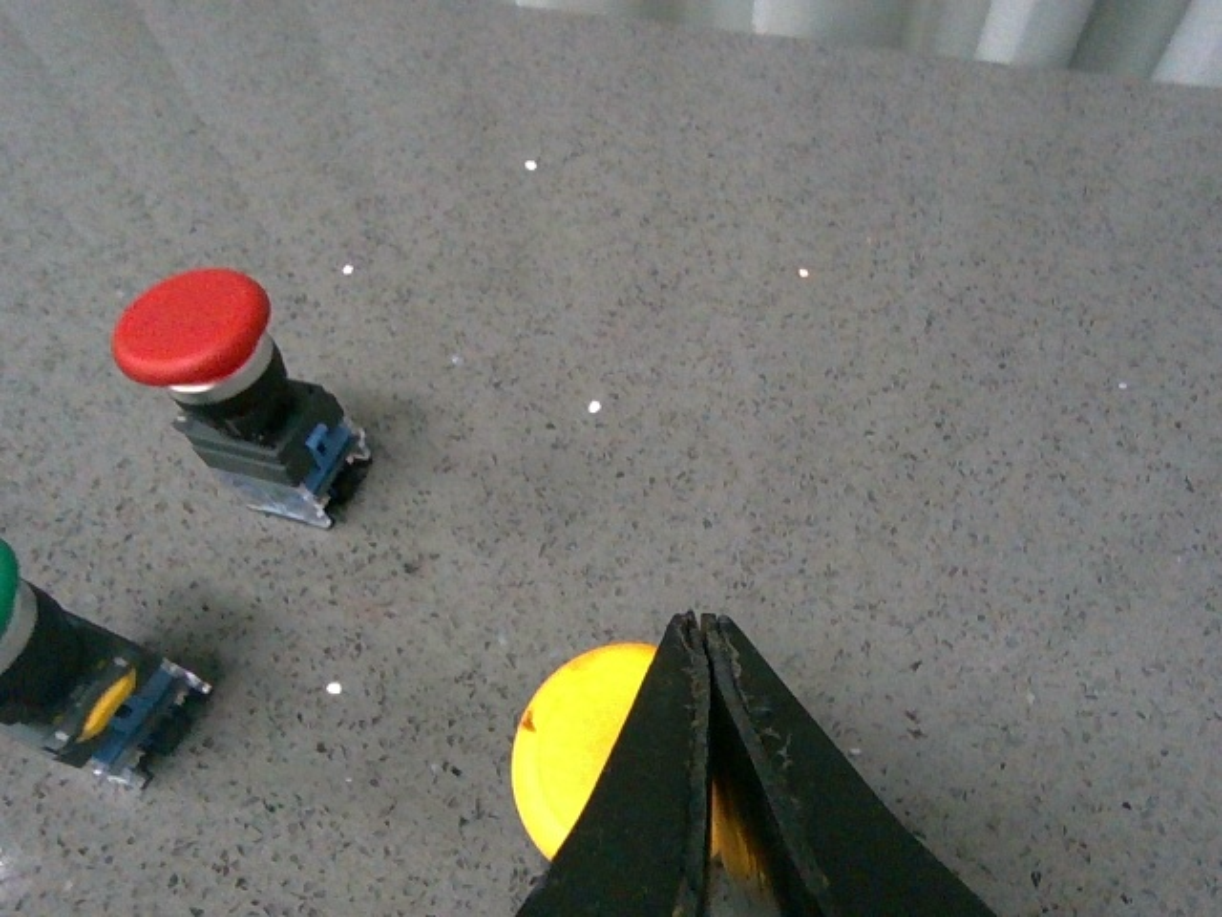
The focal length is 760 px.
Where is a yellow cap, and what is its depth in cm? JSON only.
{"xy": [575, 747], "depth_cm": 12.2}
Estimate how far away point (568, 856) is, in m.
0.061
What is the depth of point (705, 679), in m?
0.083
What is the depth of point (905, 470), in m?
0.236
